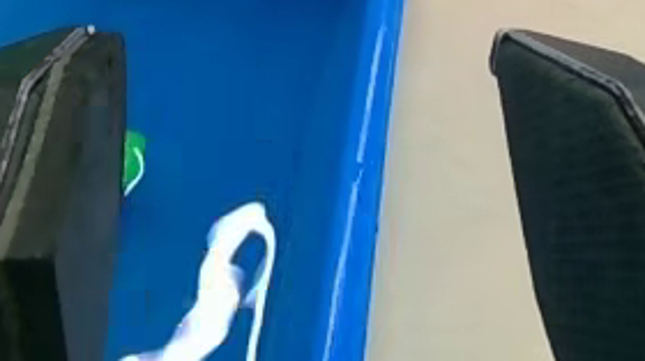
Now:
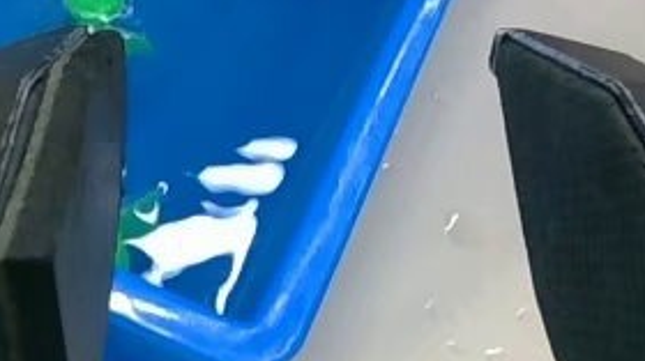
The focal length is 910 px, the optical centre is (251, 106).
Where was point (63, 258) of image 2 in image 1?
on the gripper
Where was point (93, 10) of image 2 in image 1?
out of view
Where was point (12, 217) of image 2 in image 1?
on the gripper
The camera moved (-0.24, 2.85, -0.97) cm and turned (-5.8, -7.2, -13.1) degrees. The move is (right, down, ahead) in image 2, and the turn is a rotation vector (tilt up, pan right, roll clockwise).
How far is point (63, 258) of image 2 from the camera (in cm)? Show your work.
Same point in image 1: it moves with the camera, so can't triangulate
Estimated depth ≈ 6.2 cm
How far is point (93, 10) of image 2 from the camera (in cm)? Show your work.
Same point in image 1: out of view, so can't triangulate
Estimated depth ≈ 25.4 cm
